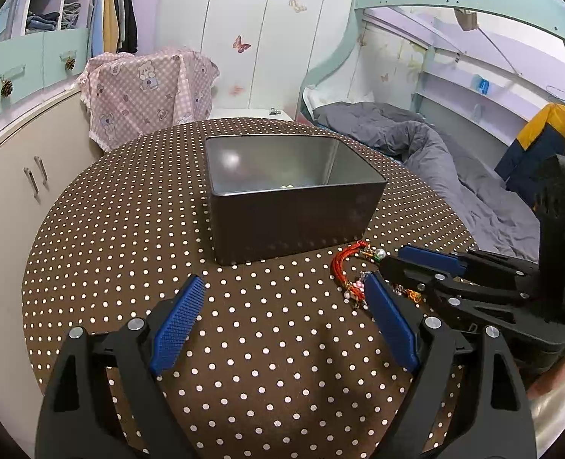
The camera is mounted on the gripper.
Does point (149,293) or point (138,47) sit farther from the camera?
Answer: point (138,47)
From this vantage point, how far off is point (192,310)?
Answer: 9.9 cm
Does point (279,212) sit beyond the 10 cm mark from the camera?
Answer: yep
